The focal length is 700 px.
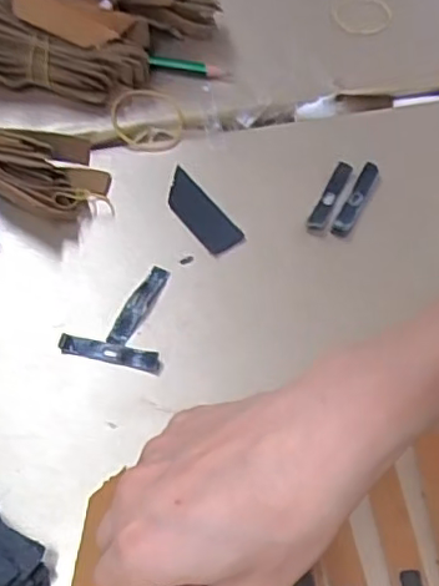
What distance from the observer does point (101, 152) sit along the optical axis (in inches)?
17.34

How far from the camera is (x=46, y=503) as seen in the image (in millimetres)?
315

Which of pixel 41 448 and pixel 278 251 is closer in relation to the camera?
pixel 41 448

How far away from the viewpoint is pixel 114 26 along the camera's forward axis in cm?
45.5

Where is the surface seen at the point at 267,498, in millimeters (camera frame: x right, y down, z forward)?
(16, 67, 221)

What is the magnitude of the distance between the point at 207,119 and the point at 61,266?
0.453 feet

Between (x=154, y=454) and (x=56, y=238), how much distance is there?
0.612 feet

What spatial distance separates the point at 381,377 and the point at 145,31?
32.6cm

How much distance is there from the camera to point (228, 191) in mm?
425

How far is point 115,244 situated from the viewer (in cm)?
40.4

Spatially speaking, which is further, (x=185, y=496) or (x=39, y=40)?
(x=39, y=40)

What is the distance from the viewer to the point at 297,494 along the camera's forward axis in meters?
0.221

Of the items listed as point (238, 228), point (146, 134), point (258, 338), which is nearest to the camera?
point (258, 338)

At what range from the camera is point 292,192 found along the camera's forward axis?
424mm

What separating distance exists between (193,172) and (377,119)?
125mm

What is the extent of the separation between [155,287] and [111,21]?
17.8cm

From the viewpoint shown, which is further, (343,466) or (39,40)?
(39,40)

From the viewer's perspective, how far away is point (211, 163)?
0.438 m

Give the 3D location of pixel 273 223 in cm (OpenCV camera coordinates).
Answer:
(3.1, -3.9, 40.9)

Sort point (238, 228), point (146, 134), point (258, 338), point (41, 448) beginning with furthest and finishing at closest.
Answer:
point (146, 134), point (238, 228), point (258, 338), point (41, 448)

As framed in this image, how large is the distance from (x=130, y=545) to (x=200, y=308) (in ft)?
0.542

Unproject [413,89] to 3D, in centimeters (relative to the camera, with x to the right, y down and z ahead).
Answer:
(12.5, -12.9, 46.7)

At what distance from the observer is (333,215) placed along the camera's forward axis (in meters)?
0.406
